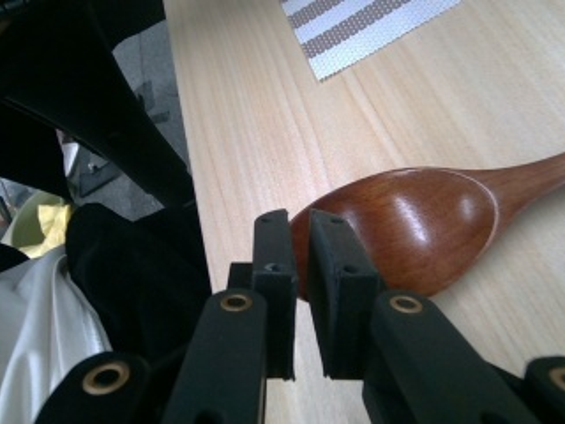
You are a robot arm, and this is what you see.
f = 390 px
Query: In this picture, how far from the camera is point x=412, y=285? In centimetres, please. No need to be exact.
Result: 10
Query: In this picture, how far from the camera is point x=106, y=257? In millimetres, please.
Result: 265
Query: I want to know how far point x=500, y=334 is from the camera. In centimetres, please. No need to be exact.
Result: 11
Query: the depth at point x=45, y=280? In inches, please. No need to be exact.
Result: 10
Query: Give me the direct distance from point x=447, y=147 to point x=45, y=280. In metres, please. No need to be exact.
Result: 0.26
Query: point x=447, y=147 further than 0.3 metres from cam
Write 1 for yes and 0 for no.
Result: 0
